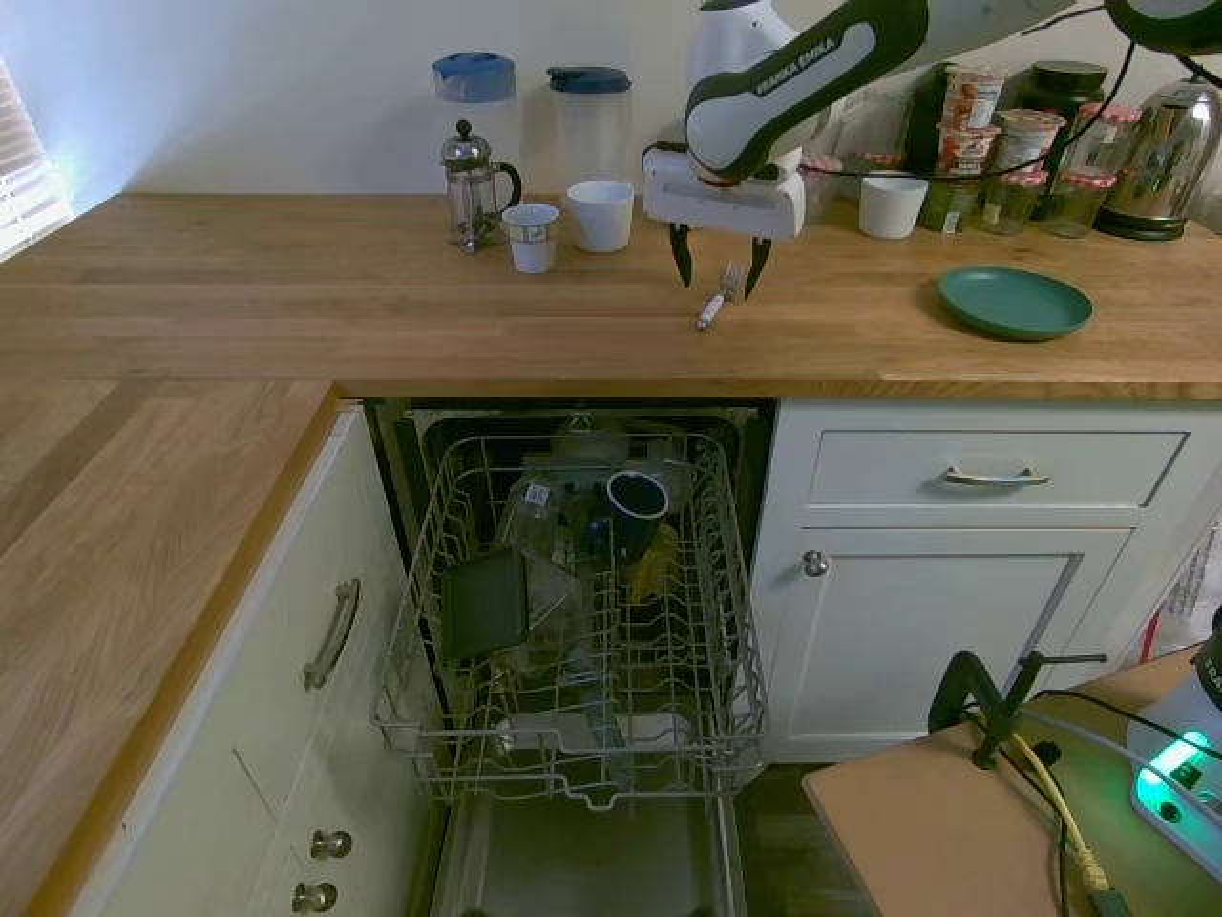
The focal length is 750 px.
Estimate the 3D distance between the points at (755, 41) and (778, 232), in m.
0.216
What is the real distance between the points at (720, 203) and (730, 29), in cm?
19.9
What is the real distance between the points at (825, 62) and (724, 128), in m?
0.111
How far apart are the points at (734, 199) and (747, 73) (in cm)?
23.6
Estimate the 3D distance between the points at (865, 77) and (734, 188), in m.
0.285
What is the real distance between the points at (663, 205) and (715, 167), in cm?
21.7
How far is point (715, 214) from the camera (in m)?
0.923
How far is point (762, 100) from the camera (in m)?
0.667
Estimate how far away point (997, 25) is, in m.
0.563
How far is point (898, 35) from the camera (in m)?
0.572
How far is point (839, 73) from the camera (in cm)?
61.3
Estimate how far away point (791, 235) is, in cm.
89.9
